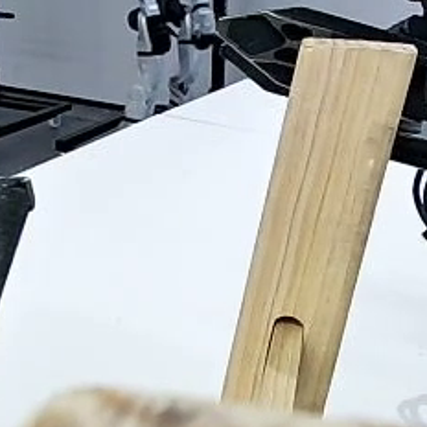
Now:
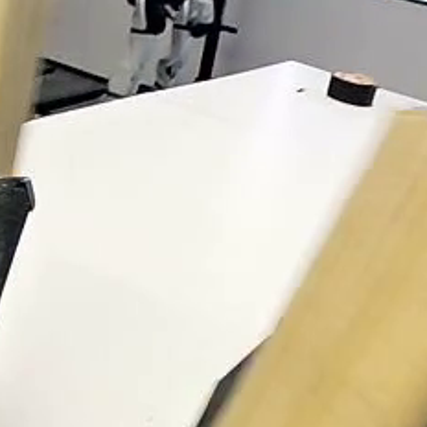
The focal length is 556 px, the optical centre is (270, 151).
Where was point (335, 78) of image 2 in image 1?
hidden
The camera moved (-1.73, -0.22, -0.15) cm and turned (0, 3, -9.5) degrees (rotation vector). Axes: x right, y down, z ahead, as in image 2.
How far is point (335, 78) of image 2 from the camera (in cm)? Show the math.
Match in image 1: hidden, so can't triangulate
Estimated depth ≈ 113.1 cm
